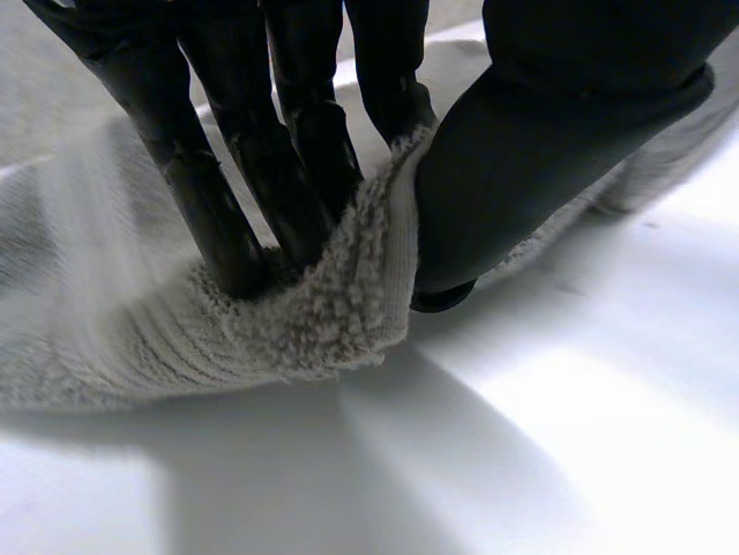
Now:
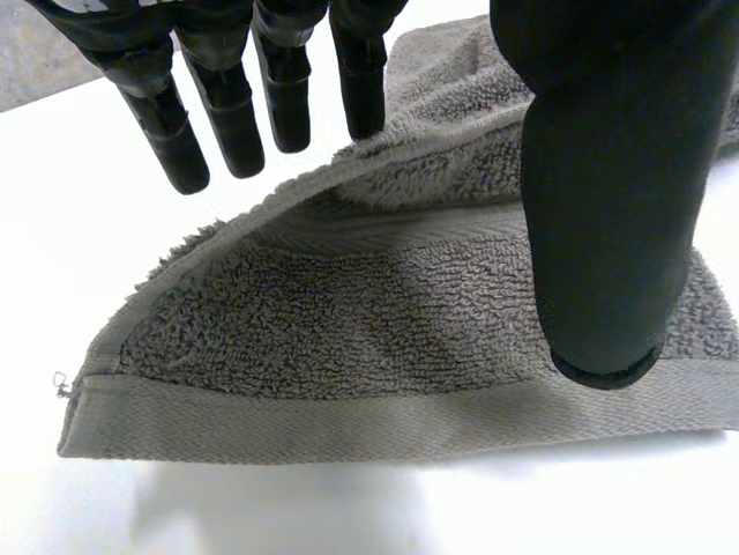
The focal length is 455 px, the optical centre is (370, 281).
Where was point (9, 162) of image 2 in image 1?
out of view
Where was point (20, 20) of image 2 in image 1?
out of view
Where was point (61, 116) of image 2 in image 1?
out of view
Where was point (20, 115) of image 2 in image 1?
out of view
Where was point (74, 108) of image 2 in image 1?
out of view
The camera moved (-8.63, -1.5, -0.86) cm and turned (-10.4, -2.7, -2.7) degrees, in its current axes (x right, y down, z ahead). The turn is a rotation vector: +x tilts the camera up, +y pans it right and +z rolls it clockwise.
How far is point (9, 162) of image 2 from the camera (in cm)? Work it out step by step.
Match in image 1: out of view, so can't triangulate
Depth ≈ 47.0 cm
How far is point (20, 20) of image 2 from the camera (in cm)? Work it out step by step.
Match in image 1: out of view, so can't triangulate
Depth ≈ 51.9 cm
